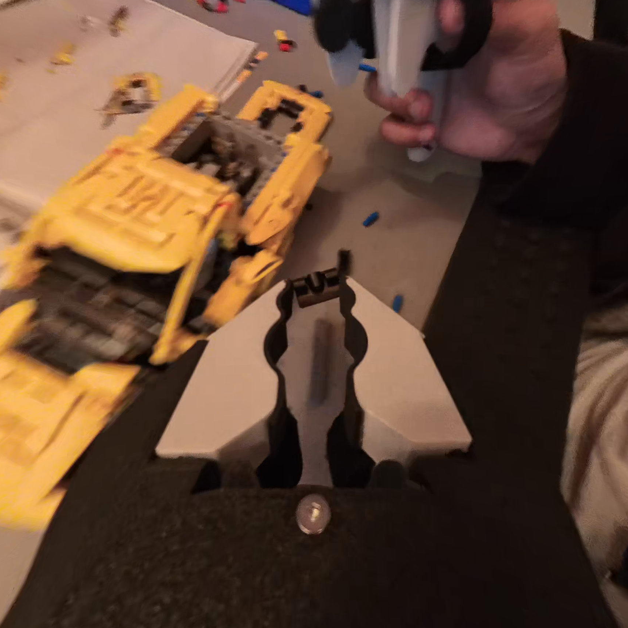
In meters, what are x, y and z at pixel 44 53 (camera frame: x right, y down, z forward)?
(-0.225, -0.219, 0.248)

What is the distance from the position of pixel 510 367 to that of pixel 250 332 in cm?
17.6

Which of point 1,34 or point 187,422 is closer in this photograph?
point 187,422

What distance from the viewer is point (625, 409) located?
17.6 cm

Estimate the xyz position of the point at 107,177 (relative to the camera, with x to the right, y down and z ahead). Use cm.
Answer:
(-10.1, -6.7, 14.5)

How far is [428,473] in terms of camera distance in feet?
0.199

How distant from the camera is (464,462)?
61 mm

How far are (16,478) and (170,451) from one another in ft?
0.380

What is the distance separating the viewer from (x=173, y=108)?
7.63 inches

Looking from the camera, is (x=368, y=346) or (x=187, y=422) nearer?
(x=187, y=422)

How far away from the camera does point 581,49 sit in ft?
0.579

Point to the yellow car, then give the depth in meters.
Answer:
[151, 223], 0.140 meters

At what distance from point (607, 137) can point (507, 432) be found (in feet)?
0.799

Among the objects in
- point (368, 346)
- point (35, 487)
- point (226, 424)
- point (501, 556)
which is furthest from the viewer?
point (35, 487)

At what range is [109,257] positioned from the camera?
13.3 cm

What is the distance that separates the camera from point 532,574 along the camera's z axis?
0.043 m

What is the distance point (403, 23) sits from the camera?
134 mm

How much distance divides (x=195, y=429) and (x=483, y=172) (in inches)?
12.94
